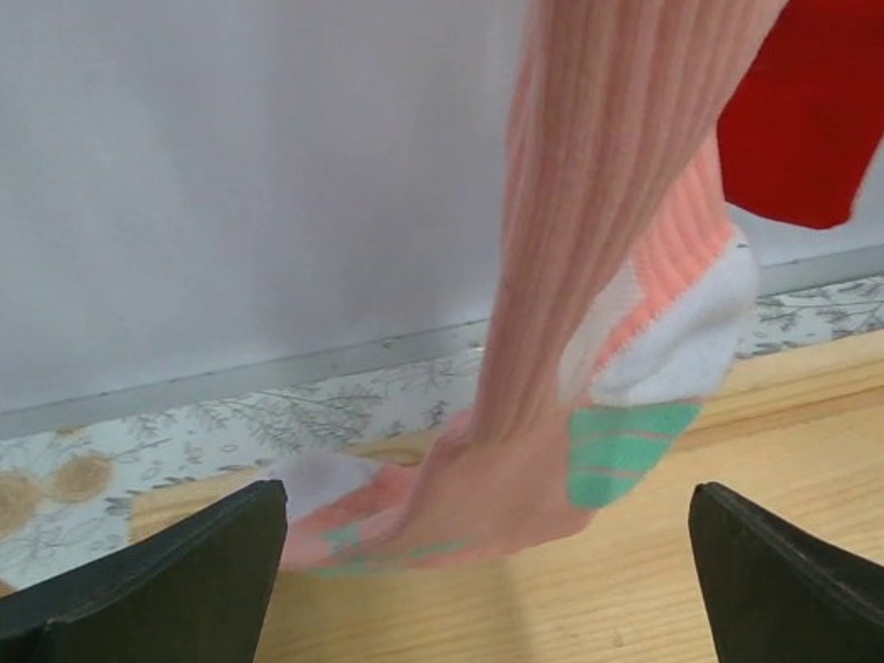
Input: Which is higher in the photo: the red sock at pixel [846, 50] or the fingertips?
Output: The red sock at pixel [846, 50]
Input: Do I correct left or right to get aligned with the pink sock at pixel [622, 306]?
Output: Right
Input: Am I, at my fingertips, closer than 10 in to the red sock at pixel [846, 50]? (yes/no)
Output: Yes
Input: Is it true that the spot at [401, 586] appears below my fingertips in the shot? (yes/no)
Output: Yes
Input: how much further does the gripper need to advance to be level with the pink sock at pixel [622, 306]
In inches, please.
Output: 1.3 in
